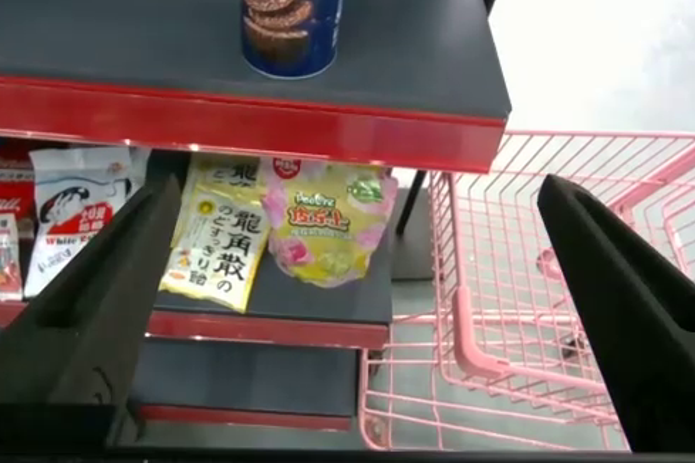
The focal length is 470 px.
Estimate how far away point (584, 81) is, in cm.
182.9
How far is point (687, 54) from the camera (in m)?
1.984
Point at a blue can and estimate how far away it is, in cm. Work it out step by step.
Location: (289, 10)
Opposite edges: (242, 15), (340, 15)
Size in the image = 340 - 242 = 98 px
Actual size ~ 5.8 cm
Distance = focal length * actual size / size in the image = 470 * 5.8 / 98 = 27.8 cm
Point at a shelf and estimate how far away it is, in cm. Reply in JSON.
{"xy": [152, 101], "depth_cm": 29.9}
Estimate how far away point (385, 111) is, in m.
0.305
